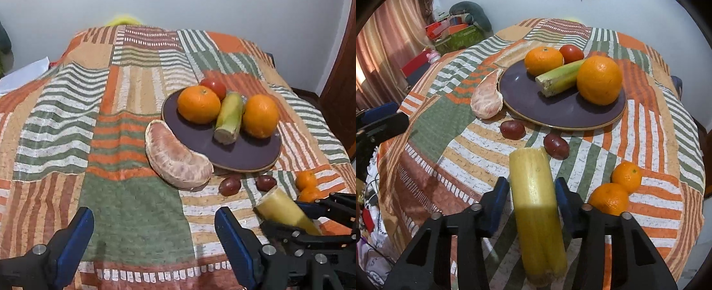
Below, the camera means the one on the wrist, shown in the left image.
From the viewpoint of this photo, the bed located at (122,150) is 24.0cm away.
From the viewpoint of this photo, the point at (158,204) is 19.5cm away.
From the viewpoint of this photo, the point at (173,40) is 56.8cm away.
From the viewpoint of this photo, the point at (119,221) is 17.3cm away.
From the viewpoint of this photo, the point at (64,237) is 7.3cm away.
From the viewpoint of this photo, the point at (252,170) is 23.3cm away.
